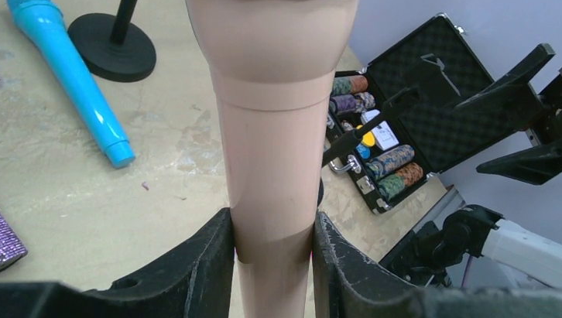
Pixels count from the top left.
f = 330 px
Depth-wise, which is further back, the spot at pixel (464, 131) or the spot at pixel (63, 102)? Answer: spot at pixel (464, 131)
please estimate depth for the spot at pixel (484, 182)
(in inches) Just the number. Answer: 30.6
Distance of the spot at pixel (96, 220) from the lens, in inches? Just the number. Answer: 13.8
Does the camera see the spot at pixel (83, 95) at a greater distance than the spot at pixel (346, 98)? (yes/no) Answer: no
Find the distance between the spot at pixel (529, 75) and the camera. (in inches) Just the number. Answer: 15.3
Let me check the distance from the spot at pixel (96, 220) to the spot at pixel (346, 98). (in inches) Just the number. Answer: 19.1
